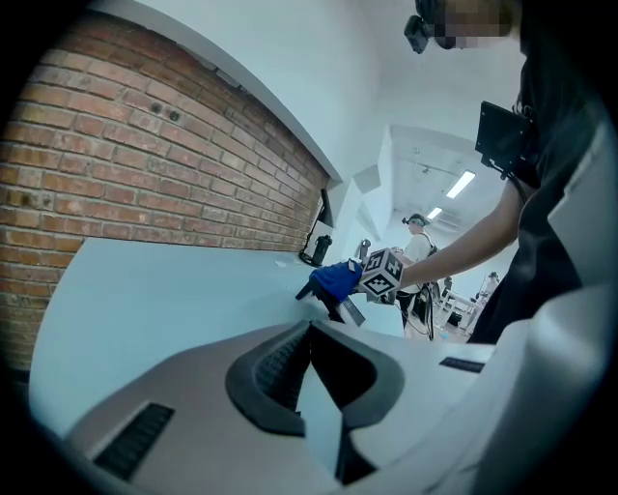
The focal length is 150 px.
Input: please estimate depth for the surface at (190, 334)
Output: 18.9cm
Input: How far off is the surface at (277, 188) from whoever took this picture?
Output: 77.5cm
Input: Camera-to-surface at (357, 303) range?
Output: 61.8cm
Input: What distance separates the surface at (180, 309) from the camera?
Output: 22.2cm
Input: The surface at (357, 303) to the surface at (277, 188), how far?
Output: 72.4cm
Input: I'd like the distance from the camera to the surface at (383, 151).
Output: 107.3cm
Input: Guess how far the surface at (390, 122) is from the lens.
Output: 102.3cm
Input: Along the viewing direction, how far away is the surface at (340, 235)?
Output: 130.5cm
